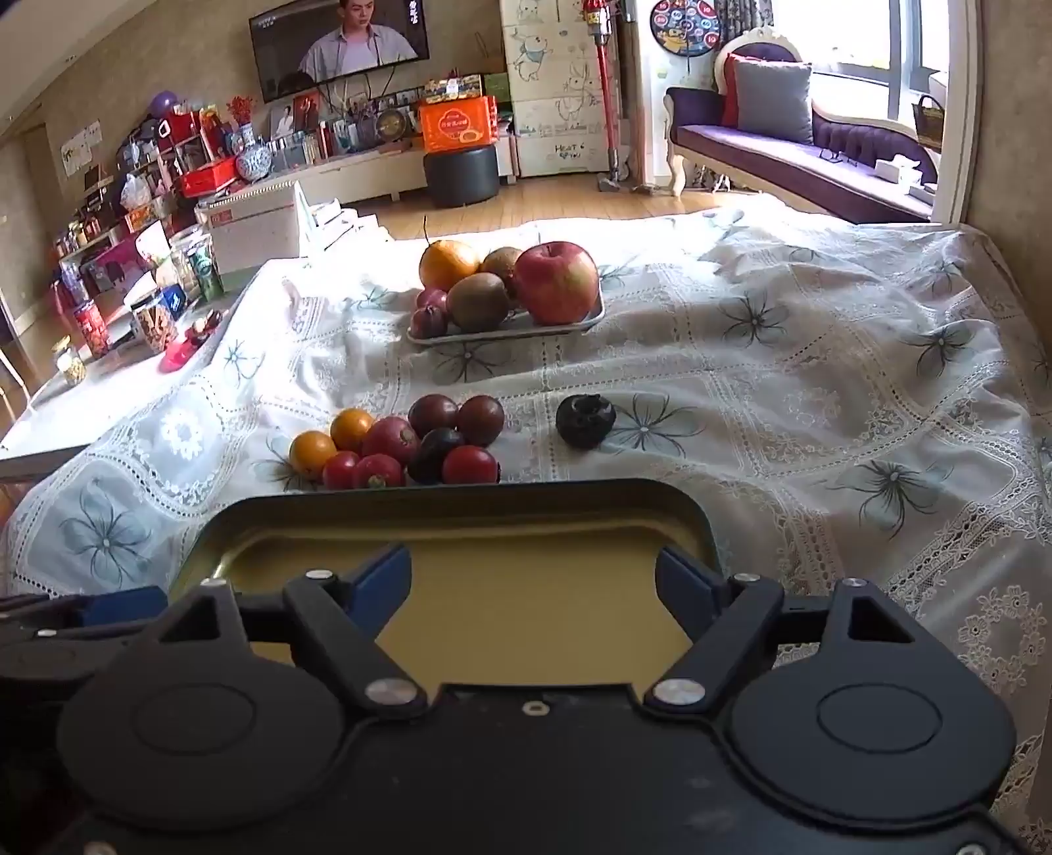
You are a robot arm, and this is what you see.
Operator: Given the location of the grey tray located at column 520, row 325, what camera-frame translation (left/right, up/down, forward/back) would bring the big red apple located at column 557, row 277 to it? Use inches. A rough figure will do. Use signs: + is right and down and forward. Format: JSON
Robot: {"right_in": -1, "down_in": 1, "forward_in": 2}
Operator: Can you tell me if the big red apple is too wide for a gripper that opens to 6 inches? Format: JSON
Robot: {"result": false}
